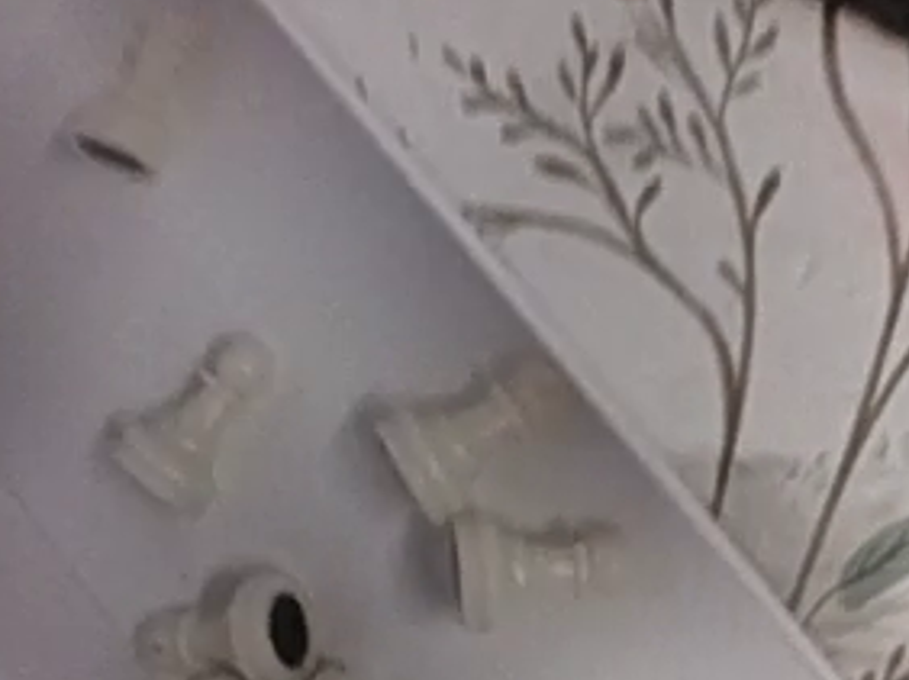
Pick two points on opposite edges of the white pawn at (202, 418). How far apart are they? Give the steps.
True span ≈ 2.5 cm
Opposite edges: (138, 483), (268, 353)
Apparent span = √((268 - 138)² + (483 - 353)²) = 184 px
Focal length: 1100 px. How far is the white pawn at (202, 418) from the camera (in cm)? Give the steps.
Distance = focal length · true span / apparent span = 1100 · 2.5 / 184 = 14.9 cm
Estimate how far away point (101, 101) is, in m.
0.144
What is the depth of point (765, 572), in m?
0.150
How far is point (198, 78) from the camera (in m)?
0.145
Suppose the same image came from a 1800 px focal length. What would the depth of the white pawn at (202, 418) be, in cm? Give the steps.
Distance = focal length · true span / apparent span = 1800 · 2.5 / 184 = 24.5 cm
